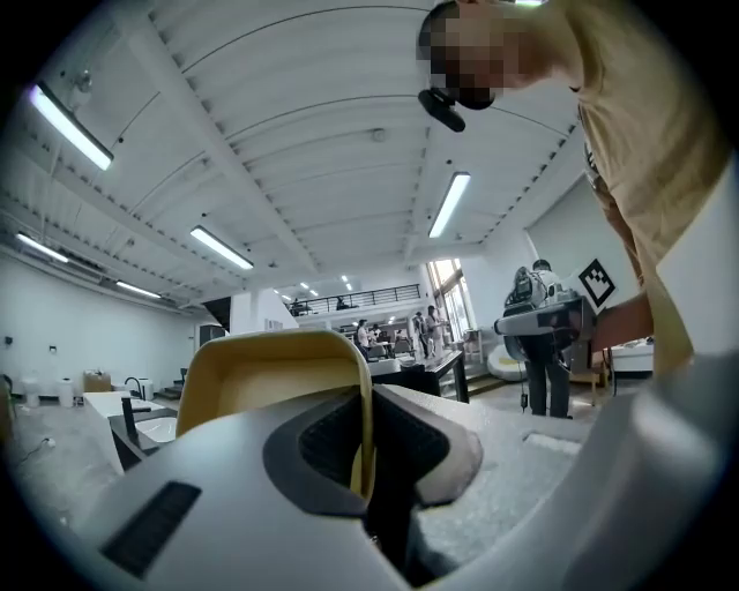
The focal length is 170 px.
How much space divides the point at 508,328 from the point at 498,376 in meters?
3.42

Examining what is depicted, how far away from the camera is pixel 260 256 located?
2946mm

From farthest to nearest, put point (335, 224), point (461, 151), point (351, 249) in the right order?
point (351, 249) → point (335, 224) → point (461, 151)

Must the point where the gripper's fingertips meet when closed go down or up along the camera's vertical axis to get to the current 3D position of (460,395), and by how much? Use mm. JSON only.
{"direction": "down", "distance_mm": 342}

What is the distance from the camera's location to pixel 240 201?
1698mm

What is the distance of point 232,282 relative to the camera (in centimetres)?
328.1

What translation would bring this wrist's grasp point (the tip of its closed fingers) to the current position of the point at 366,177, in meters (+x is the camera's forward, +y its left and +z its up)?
(1.688, 0.060, 1.444)

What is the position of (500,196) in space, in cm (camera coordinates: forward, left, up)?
(222.7, -208.9, 162.6)

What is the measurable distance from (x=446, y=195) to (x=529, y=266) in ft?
7.50

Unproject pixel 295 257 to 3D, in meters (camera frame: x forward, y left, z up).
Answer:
(3.243, 1.493, 0.771)

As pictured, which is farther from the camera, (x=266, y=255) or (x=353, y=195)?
(x=266, y=255)

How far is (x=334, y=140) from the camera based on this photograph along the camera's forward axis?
1.30 meters

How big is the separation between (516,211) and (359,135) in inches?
119.51

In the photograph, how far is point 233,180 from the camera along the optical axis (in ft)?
4.09

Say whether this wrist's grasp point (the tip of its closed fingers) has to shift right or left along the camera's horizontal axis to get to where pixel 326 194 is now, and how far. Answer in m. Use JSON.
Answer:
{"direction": "left", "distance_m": 0.563}

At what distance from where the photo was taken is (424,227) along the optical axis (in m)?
2.92

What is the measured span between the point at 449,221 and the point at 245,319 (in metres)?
4.90

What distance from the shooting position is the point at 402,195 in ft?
7.05

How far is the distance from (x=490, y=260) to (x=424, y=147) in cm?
313.8

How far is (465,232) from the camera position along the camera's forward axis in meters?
3.25

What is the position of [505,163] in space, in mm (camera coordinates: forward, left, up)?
(1599, -1727, 1731)

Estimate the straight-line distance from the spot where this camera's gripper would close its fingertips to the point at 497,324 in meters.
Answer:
0.21

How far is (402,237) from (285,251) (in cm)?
216.5

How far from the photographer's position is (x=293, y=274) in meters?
3.63

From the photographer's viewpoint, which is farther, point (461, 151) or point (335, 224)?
point (335, 224)

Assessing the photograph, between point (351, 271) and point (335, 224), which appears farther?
point (351, 271)

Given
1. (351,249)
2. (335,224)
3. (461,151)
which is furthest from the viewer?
(351,249)
